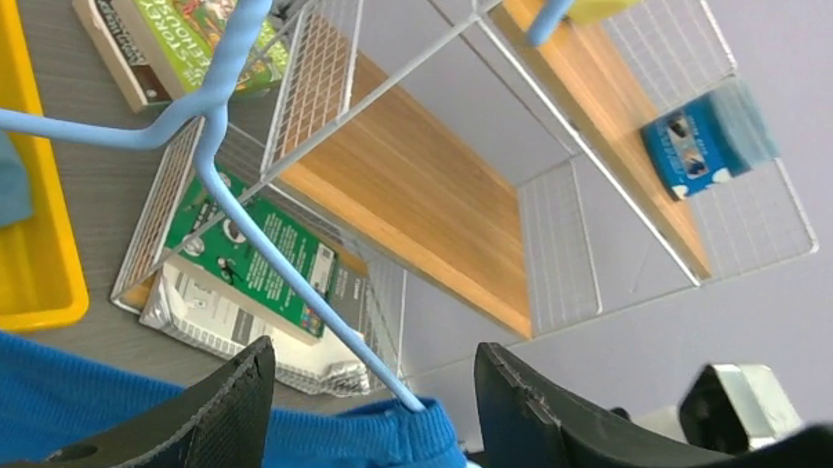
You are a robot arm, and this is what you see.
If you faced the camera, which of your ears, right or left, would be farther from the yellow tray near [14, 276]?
Left
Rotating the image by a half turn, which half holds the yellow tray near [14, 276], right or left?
Right
